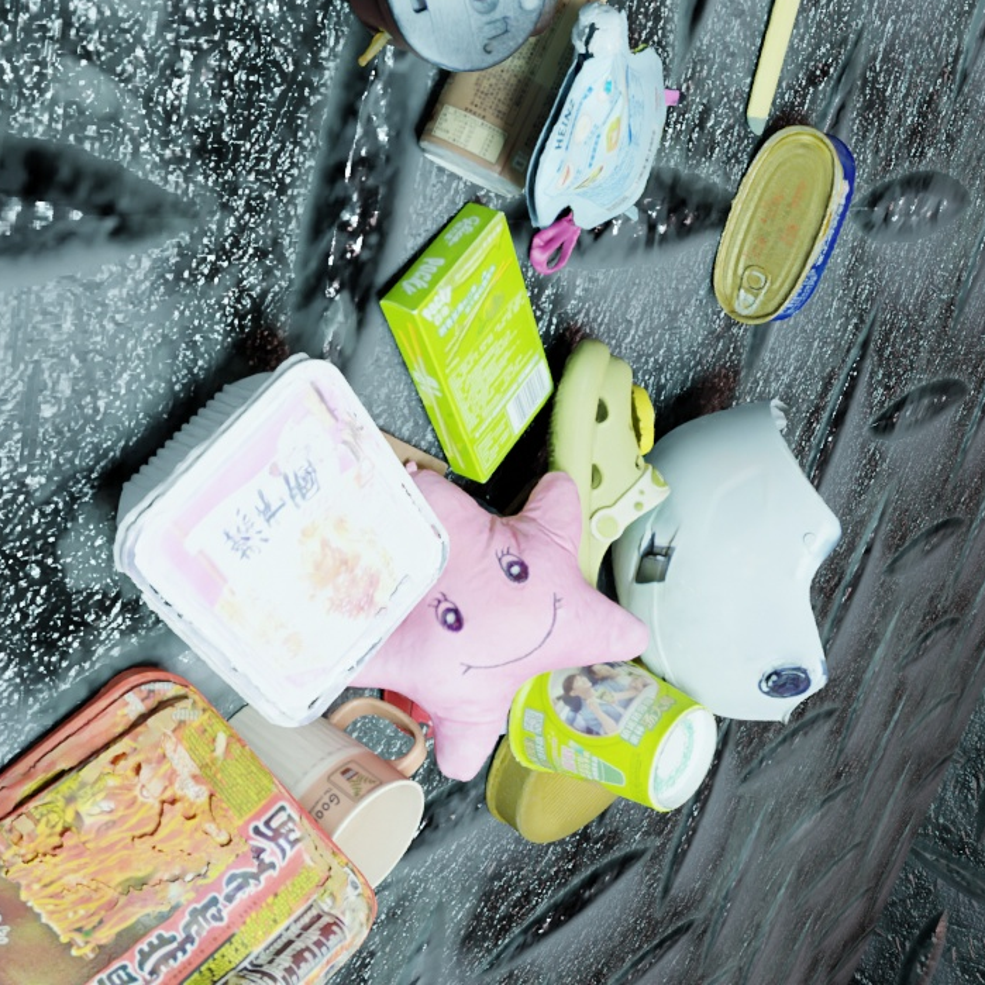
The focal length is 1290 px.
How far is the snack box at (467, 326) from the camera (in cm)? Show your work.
Edges: (467, 203), (483, 482)
True size ≈ 16.3 cm
Size in the image = sqrt((483 - 467)^2 + (482 - 203)^2) = 279 px
Depth = focal length * true size / size in the image = 1290 * 16.3 / 279 = 75.4 cm
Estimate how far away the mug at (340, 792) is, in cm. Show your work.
Edges: (244, 707), (390, 872)
True size ≈ 13.0 cm
Size in the image = sqrt((390 - 244)^2 + (872 - 707)^2) = 220 px
Depth = focal length * true size / size in the image = 1290 * 13.0 / 220 = 76.2 cm
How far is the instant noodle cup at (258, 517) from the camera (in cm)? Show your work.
Edges: (385, 436), (182, 642)
True size ≈ 14.5 cm
Size in the image = sqrt((385 - 182)^2 + (642 - 436)^2) = 289 px
Depth = focal length * true size / size in the image = 1290 * 14.5 / 289 = 64.7 cm
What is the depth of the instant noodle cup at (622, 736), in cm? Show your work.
Edges: (516, 695), (713, 758)
True size ≈ 15.1 cm
Size in the image = sqrt((713 - 516)^2 + (758 - 695)^2) = 207 px
Depth = focal length * true size / size in the image = 1290 * 15.1 / 207 = 94.1 cm
